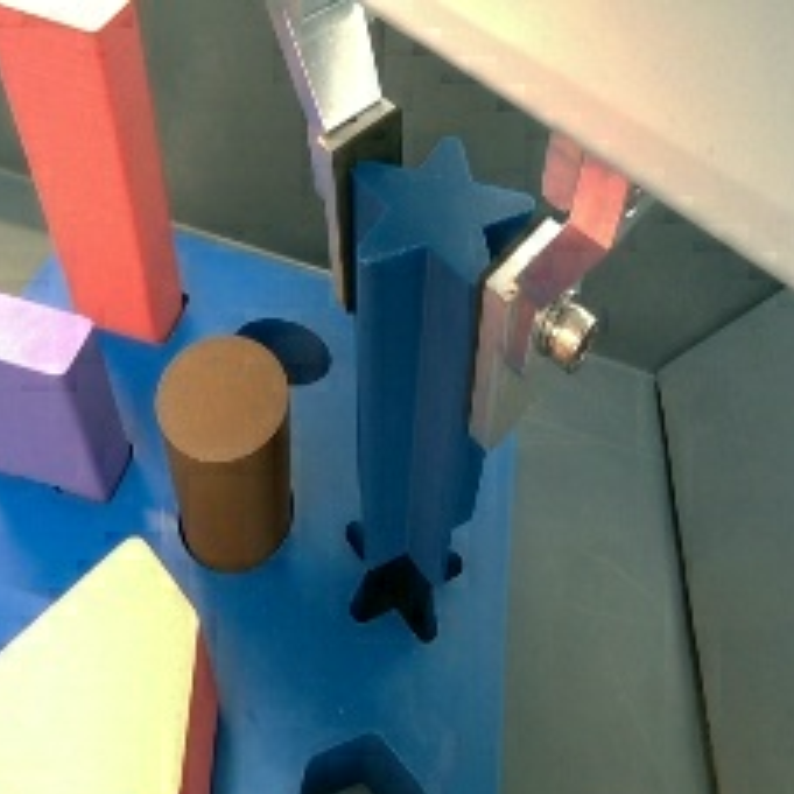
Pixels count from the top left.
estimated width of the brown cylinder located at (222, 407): 36mm
